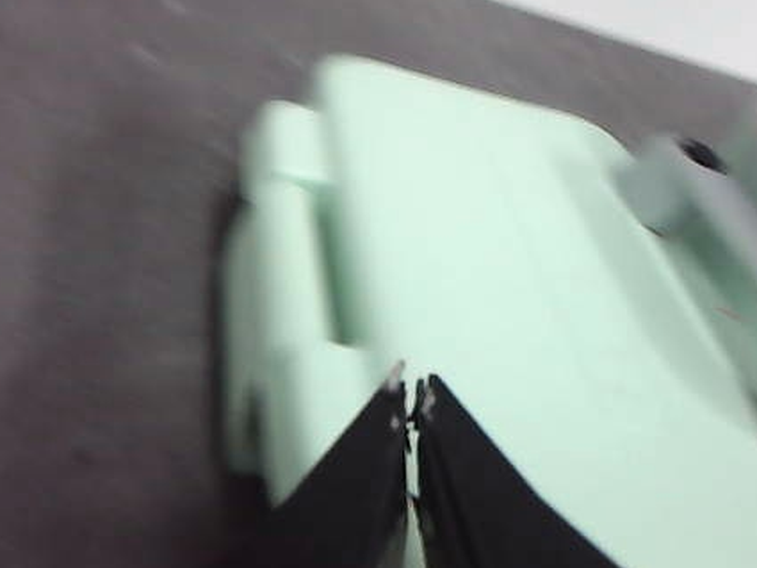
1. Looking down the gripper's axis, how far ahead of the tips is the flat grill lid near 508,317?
127 millimeters
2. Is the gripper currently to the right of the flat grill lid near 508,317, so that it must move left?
no
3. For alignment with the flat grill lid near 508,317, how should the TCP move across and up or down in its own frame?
30 millimeters right, then 53 millimeters down
